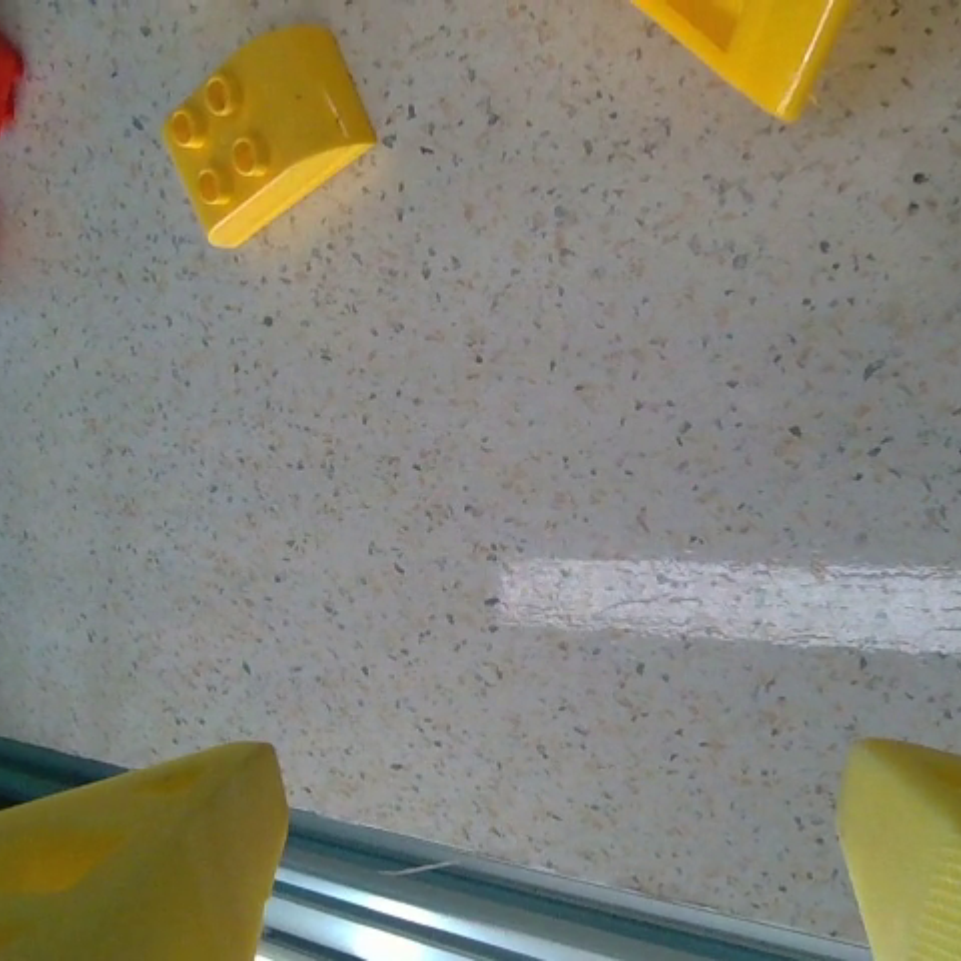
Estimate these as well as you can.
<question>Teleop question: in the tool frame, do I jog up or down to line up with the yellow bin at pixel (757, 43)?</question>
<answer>The gripper should go up.</answer>
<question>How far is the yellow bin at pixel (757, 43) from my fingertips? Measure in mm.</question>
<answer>114 mm, roughly.</answer>
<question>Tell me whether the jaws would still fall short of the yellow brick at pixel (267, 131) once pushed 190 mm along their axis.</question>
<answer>No</answer>
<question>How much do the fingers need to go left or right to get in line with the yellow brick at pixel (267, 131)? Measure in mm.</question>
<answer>Approximately 73 mm left.</answer>
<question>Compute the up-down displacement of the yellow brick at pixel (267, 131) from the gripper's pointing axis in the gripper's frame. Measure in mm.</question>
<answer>Approximately 66 mm up.</answer>
